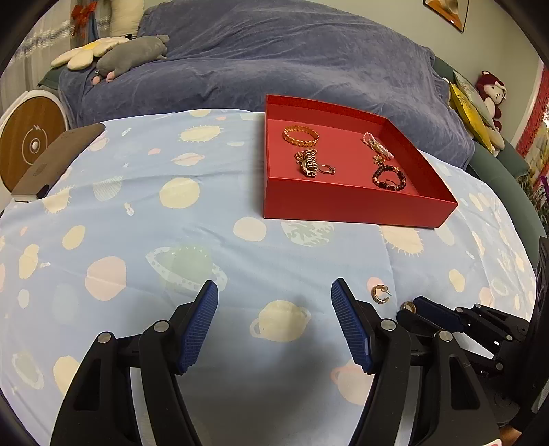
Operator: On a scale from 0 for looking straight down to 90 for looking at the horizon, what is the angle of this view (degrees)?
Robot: 40 deg.
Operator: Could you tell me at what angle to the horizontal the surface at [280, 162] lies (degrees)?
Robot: 1 deg.
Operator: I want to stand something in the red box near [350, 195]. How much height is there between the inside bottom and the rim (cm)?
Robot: 4.7cm.
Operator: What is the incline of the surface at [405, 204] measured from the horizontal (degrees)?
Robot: 90 deg.
